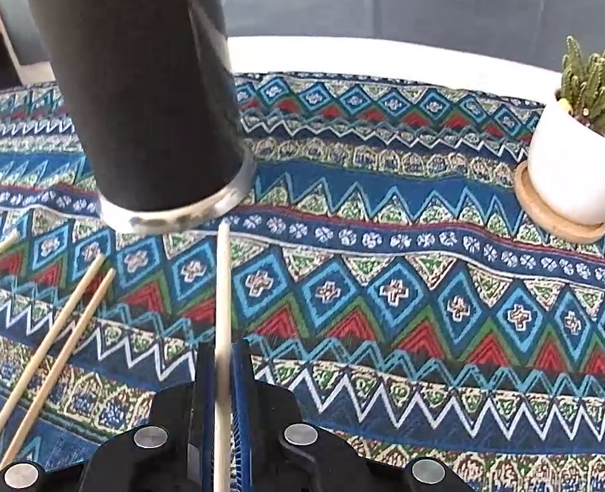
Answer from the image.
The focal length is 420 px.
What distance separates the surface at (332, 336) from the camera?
Estimated at 19.6 cm.
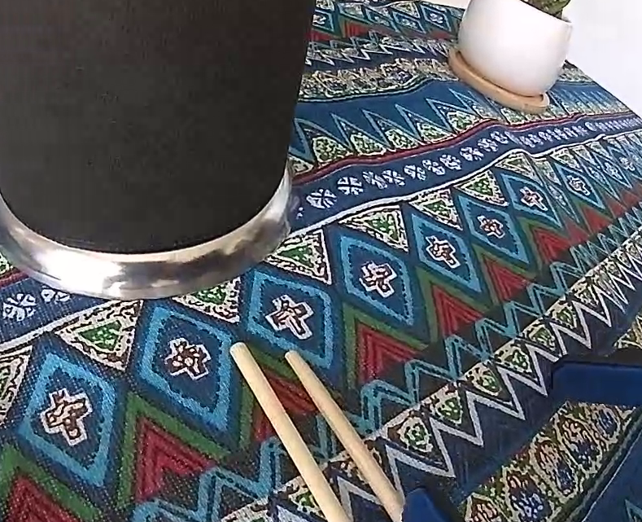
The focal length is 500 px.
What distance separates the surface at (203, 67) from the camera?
Estimated at 11.2 cm.
